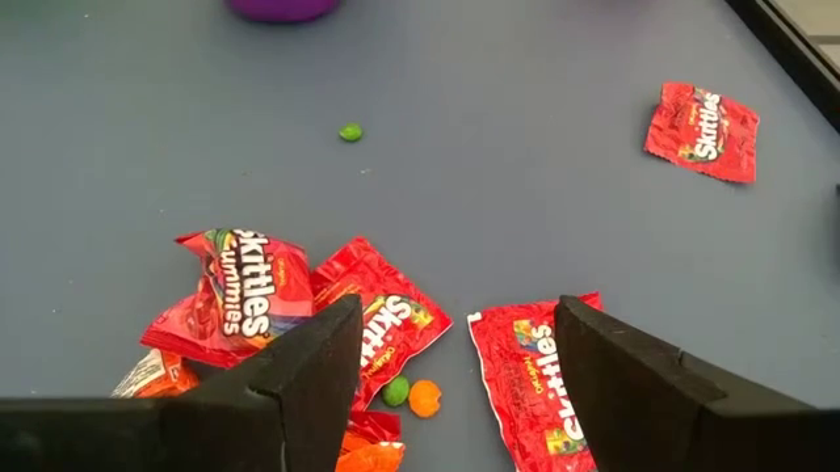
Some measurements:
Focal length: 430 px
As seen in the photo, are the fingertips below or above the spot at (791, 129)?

Below.

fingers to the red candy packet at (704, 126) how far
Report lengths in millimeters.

Around 291 mm.

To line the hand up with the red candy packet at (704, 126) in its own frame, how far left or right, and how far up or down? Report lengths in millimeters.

192 mm right and 25 mm up.

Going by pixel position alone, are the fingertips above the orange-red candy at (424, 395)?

Yes.

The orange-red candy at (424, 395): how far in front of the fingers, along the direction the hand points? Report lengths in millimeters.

Around 66 mm.

